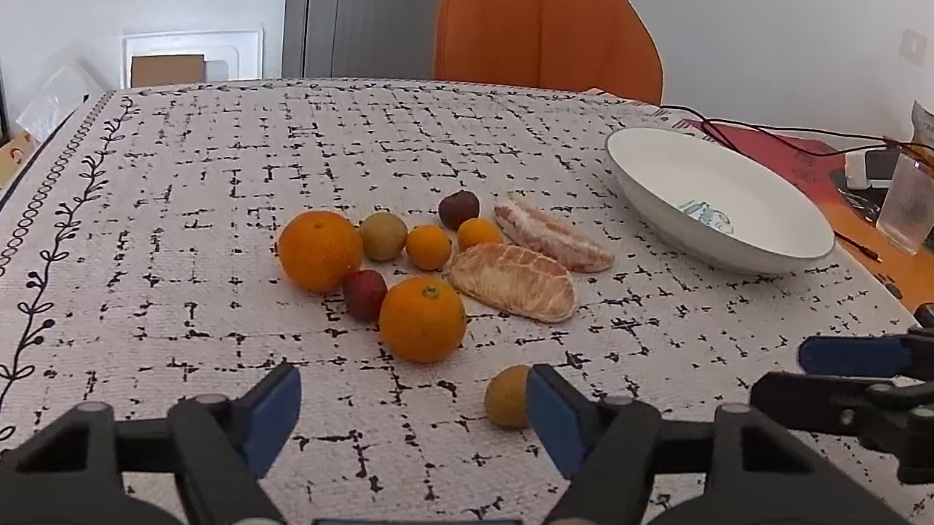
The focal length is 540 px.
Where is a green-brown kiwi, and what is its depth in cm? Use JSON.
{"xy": [382, 234], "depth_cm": 28.8}
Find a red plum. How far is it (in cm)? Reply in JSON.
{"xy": [366, 294], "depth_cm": 24.8}
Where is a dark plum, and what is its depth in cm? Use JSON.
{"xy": [459, 209], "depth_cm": 32.8}
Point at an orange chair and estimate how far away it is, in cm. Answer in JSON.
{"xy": [539, 30], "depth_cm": 89.1}
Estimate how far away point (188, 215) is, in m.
0.302
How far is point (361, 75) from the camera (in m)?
1.752
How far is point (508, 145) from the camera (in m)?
0.452
